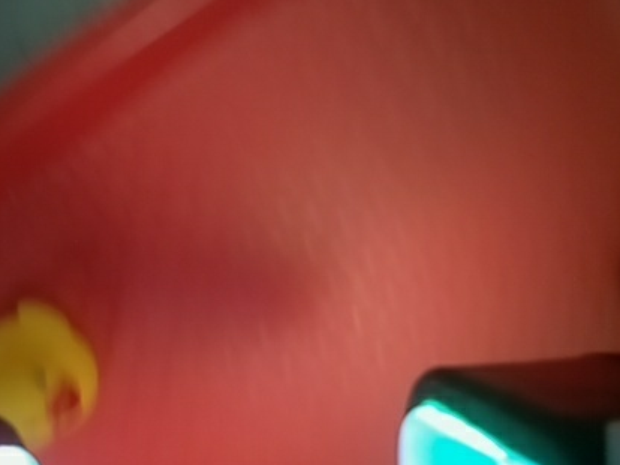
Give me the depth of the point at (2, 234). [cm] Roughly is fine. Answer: Approximately 12 centimeters.
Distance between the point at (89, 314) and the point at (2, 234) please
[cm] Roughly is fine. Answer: Approximately 3 centimeters.
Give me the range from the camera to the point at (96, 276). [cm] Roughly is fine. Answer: Approximately 12 centimeters.
